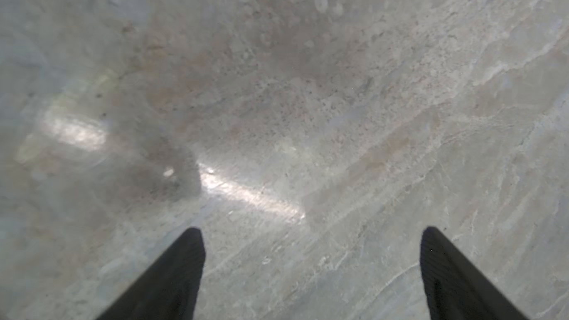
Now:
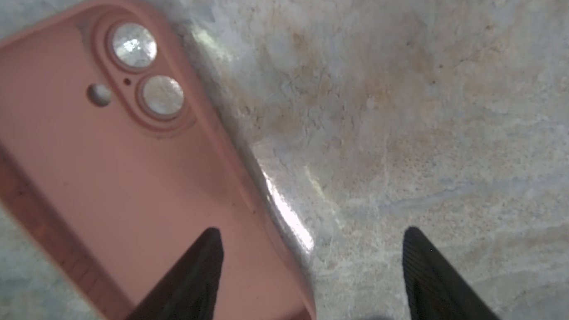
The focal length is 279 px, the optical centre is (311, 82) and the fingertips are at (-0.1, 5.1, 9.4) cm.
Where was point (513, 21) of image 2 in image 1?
[153, 9]
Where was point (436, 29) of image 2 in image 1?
[56, 62]
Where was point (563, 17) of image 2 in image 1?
out of view
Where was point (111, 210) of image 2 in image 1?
out of view
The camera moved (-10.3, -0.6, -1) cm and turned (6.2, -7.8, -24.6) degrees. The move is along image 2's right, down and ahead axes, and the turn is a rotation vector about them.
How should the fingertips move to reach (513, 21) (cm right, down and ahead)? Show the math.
In image 1: (153, 9)
Lens distortion: small
Corrected for the turn = (153, 9) rotated by (-6.2, 7.8, 24.6) degrees = (237, -3)
Shift in x = 237 − 513 = -276 px
Pixels from centre = 237 − 311 = -74 px
Depth = (focal length × move right − pixels from centre × move ahead) ÷ shift = (279 × (-10.3) − (-74) × (-1)) ÷ (-276) = (-2873.7 − 74) ÷ (-276) = -2947.7 ÷ (-276) = 10.7 cm
Right of the camera = (x − centre x) × depth ÷ focal length = (513 − 311) × 10.7 ÷ 279 = 7.7 cm
Down from the camera = (y − centre y) × depth ÷ focal length = (21 − 82) × 10.7 ÷ 279 = -2.3 cm
From the fingertips = (right, down, depth) − fingertips = (7.7, -2.3, 10.7) − (-0.1, 5.1, 9.4) = (7.8, -7.4, 1.3) cm
Between the fingers? no
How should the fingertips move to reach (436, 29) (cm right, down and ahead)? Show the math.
In image 1: (56, 62)
Lens distortion: small
Corrected for the turn = (56, 62) rotated by (-6.2, 7.8, 24.6) degrees = (142, 7)
Shift in x = 142 − 436 = -294 px
Pixels from centre = 142 − 311 = -169 px
Depth = (focal length × move right − pixels from centre × move ahead) ÷ shift = (279 × (-10.3) − (-169) × (-1)) ÷ (-294) = (-2873.7 − 169) ÷ (-294) = -3042.7 ÷ (-294) = 10.3 cm
Right of the camera ≈ 4.6 cm
Down from the camera ≈ -1.8 cm
From the fingertips = (right, down, depth) − fingertips = (4.6, -1.8, 10.3) − (-0.1, 5.1, 9.4) = (4.7, -6.9, 0.9) cm
Between the fingers? no
